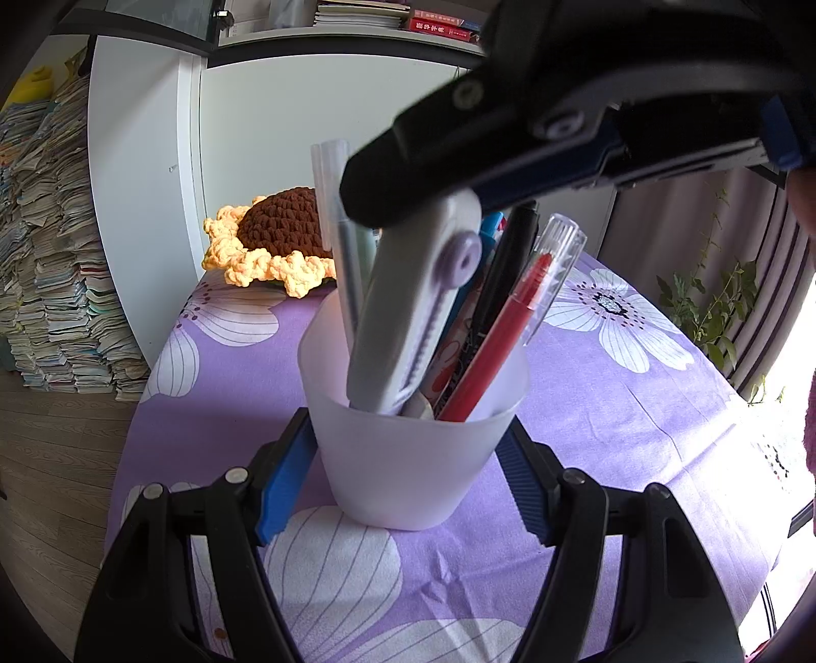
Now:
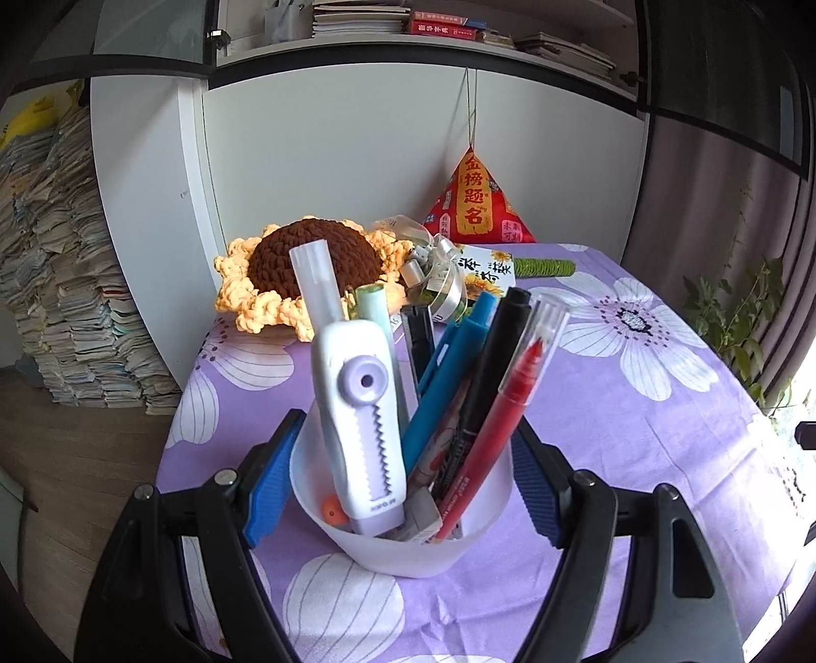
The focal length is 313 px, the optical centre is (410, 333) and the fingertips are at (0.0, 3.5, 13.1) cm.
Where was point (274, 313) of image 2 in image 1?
[264, 267]
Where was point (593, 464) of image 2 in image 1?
[581, 422]
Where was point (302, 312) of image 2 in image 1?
[293, 266]
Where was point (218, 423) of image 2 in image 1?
[197, 377]
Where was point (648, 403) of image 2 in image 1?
[628, 374]
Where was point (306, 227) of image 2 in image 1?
[299, 193]
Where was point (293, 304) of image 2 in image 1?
[284, 260]
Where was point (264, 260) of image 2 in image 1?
[255, 221]
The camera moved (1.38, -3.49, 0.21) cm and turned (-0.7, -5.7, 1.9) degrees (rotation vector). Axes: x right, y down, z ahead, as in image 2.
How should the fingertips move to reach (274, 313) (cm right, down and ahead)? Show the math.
Match in image 1: (264, 267)
Lens distortion: too large to triangulate
Depth by eye ≈ 23.0 cm
Right of the camera ≈ -10.7 cm
Down from the camera ≈ -1.6 cm
From the fingertips = (right, down, depth) - fingertips = (-10.7, -1.6, 23.0) - (0.0, 3.5, 13.1) = (-10.7, -5.1, 9.9) cm
Would the fingertips close on that exact spot? no
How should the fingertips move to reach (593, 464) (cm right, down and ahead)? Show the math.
Match in image 1: (581, 422)
Lens distortion: too large to triangulate
Depth by eye ≈ 17.6 cm
Right of the camera ≈ 12.7 cm
Down from the camera ≈ 9.1 cm
From the fingertips = (right, down, depth) - fingertips = (12.7, 9.1, 17.6) - (0.0, 3.5, 13.1) = (12.7, 5.6, 4.5) cm
Would the fingertips close on that exact spot? no
